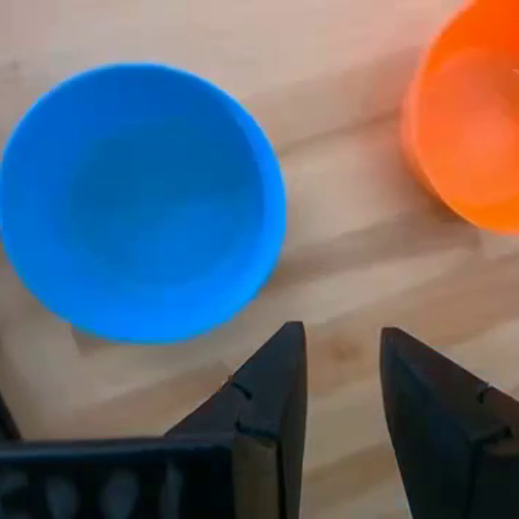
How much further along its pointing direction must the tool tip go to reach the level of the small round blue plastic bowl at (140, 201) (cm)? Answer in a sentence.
The small round blue plastic bowl at (140, 201) is 14.1 centimeters ahead.

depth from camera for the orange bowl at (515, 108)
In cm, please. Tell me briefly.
I'd estimate 27.1 centimeters.

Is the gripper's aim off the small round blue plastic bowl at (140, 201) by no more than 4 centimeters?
No.

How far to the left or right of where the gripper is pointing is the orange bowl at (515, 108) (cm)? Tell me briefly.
Roughly 11.1 centimeters right.

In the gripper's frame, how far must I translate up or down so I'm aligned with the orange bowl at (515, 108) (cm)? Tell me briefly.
The gripper should go 4.8 centimeters up.

